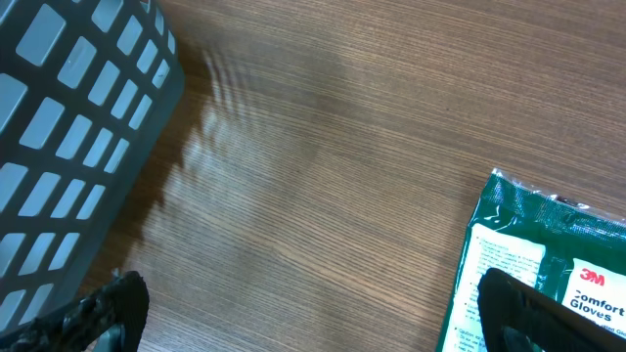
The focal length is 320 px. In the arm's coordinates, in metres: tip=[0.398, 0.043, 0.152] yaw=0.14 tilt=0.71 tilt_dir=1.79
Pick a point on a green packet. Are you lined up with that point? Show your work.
Green packet: pixel (540, 236)
Going straight down, the gripper lands at: (325, 270)
Gap right in the picture ~ 0.161 m
Gap up in the picture ~ 0.028 m
Picture right, in the arm's axes = (cos(yaw), sin(yaw)) = (cos(0.14), sin(0.14)) = (0.990, 0.140)
Picture up, in the arm's axes = (-sin(yaw), cos(yaw)) = (-0.140, 0.990)
Move = gap right * picture right + gap up * picture up = 0.161 * (0.990, 0.140) + 0.028 * (-0.140, 0.990) = (0.155, 0.050) m
Target = tip + move = (0.398, 0.043) + (0.155, 0.050) = (0.553, 0.093) m
Distance to move = sqrt(0.155**2 + 0.050**2) = 0.163 m
Lined up (within 0.02 m)? 0.163 >= 0.02, so no
